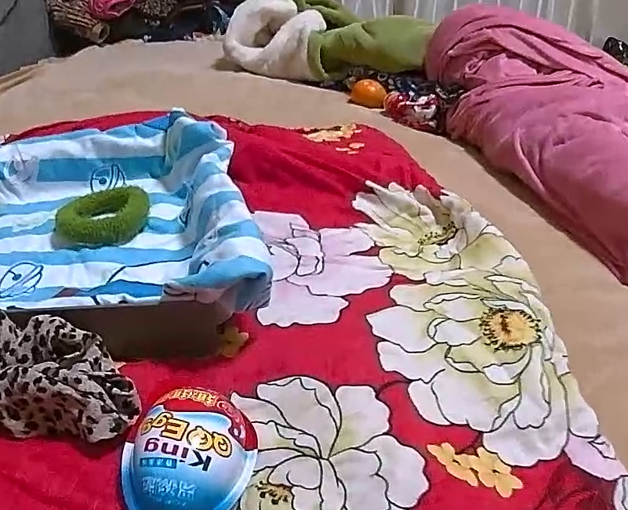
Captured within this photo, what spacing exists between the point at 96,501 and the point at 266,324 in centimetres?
13.8

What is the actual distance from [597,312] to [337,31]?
0.738 meters

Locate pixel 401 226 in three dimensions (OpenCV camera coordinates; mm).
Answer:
(77, -27, 419)

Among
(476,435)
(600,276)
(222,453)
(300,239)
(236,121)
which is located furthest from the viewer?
(236,121)

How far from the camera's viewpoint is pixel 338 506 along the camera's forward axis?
175 millimetres

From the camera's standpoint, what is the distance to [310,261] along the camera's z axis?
342 mm

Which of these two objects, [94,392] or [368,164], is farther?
[368,164]

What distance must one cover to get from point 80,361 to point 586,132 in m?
0.584

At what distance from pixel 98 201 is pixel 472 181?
0.426m

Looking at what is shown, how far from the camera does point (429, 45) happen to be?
0.811 meters

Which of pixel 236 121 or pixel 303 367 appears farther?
pixel 236 121

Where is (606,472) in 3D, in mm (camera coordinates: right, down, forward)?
(159, 97, 200)

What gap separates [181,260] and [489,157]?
481 mm

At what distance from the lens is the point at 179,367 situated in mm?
240

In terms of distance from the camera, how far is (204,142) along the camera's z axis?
38.8cm

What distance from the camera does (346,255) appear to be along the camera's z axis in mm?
353

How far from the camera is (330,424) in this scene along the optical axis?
21.0 centimetres

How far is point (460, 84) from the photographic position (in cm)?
72.9

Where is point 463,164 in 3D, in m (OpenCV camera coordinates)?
(0.201, -0.128, 0.621)

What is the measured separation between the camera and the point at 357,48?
872 mm

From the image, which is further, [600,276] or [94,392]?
[600,276]

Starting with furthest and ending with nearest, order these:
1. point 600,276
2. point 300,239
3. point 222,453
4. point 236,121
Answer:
point 236,121 > point 600,276 > point 300,239 > point 222,453

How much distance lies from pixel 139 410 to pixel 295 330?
9.7cm
